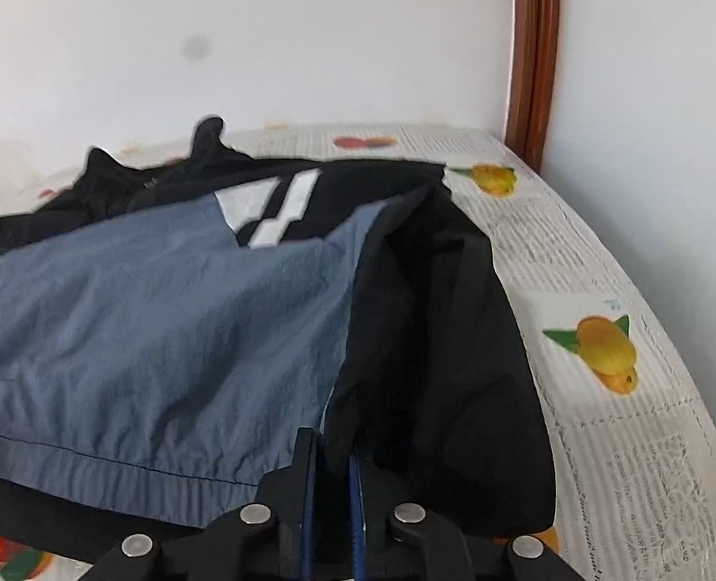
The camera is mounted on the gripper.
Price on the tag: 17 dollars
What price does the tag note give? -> 17 dollars
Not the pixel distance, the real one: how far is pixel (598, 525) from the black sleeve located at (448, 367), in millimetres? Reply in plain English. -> The 3D distance between pixel (598, 525) and the black sleeve located at (448, 367) comes to 119 millimetres.
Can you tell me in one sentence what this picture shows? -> A black and blue-grey garment with white stripes lies on a fruit-patterned tablecloth, with a black gripper reaching in at the bottom edge.
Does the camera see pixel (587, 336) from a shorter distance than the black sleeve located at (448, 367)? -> No.
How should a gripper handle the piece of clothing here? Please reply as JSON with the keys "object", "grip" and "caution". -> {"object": "black and blue-grey garment", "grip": "pinch a fold of the fabric gently between the fingers", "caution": "lift slowly so the fabric does not snag or drag the tablecloth along"}
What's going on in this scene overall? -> A garment is spread out on a table covered with a cloth printed with fruit and text-like patterns. A black gripper is positioned at the garment's lower edge, near a dark fold of fabric. Pale walls and a strip of reddish-brown wood are visible behind the table.
